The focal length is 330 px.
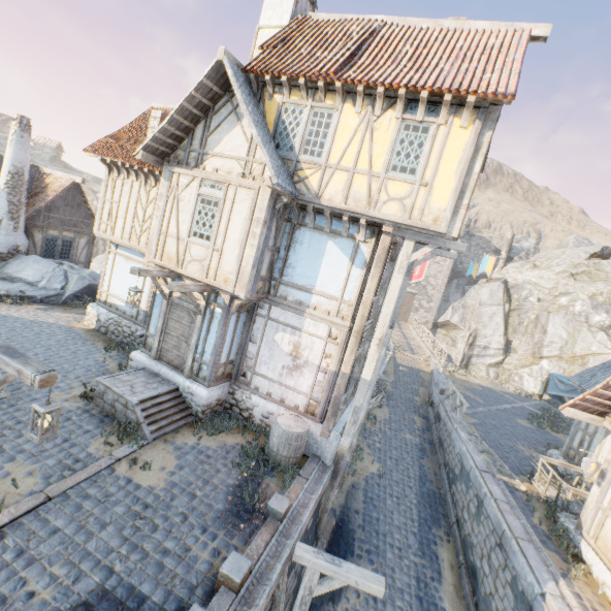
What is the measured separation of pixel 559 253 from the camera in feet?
132

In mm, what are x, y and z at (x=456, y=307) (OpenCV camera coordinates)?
(19192, 157, 41588)

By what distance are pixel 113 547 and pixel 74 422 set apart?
3.87 meters

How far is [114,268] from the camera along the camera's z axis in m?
14.0

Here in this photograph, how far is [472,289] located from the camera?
138 feet

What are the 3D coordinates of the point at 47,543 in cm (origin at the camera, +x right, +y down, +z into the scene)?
(-422, 389, 559)

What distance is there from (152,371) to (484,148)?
1099 centimetres

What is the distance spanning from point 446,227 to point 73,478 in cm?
963

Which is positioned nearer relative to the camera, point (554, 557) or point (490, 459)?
point (554, 557)

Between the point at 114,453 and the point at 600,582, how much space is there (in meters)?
11.8

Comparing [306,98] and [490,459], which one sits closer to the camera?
[306,98]

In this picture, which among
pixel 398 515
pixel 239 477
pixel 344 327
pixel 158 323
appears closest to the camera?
pixel 239 477

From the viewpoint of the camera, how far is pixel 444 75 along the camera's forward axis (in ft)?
24.6

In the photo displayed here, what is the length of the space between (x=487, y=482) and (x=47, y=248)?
940 inches

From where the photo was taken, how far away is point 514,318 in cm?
3866

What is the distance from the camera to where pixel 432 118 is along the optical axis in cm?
761

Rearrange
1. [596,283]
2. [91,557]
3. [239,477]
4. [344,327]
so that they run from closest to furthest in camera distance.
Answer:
[91,557] → [239,477] → [344,327] → [596,283]

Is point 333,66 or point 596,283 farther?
point 596,283

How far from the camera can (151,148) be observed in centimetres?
979

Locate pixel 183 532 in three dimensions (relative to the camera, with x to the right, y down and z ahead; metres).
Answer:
(-2.31, 4.28, 6.41)

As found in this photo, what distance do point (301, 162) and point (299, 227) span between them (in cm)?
176

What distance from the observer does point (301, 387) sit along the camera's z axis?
991 centimetres

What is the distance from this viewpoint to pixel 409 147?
25.8 ft
